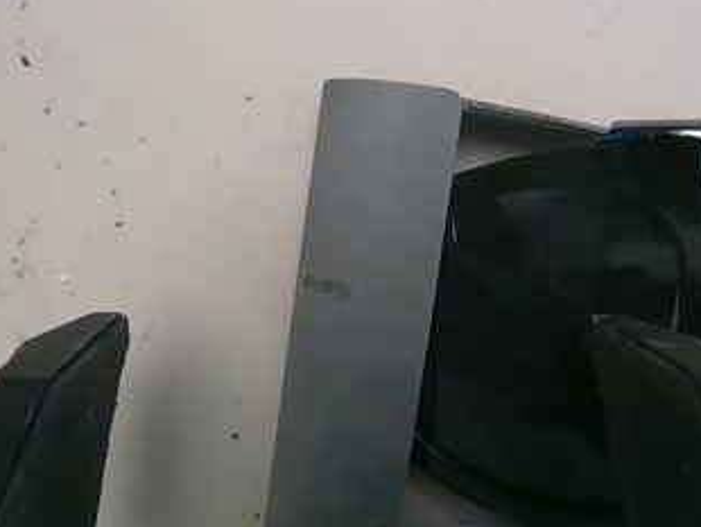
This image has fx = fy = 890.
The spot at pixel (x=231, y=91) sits 0.16 meters from the camera.
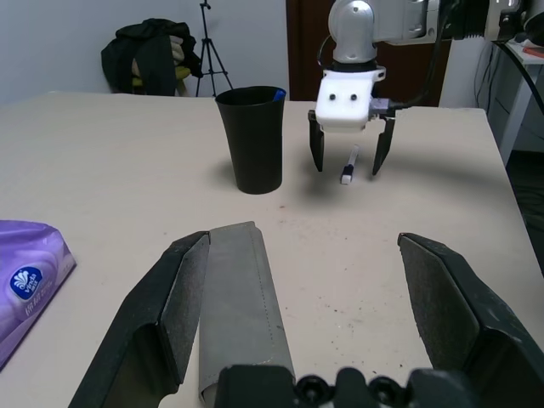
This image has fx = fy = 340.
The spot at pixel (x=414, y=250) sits 0.11 meters from the camera.
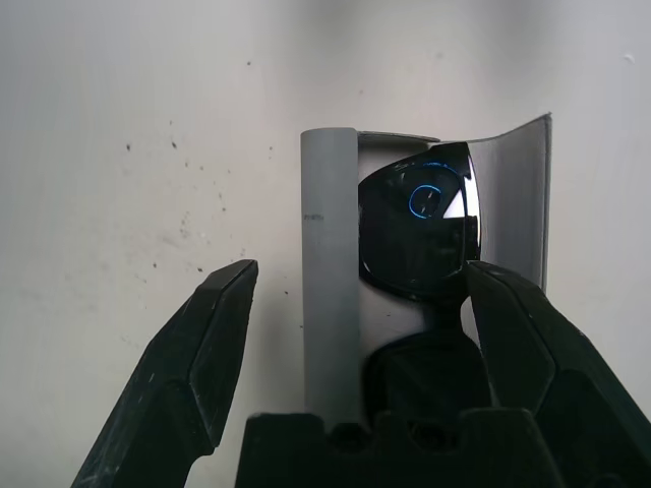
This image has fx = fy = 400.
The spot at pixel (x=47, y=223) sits 0.17 meters from the camera.
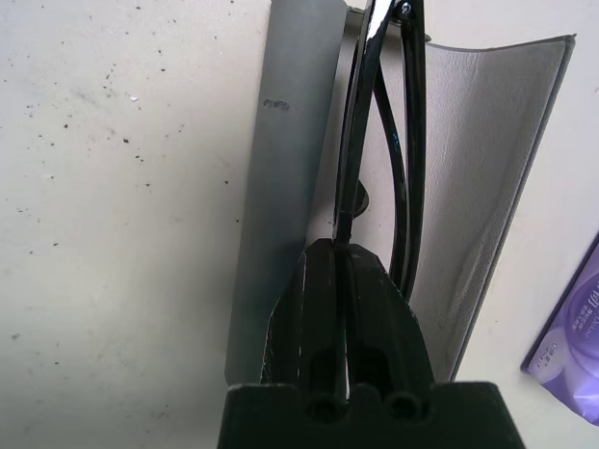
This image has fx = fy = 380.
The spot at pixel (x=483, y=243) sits 0.13 meters from the camera.
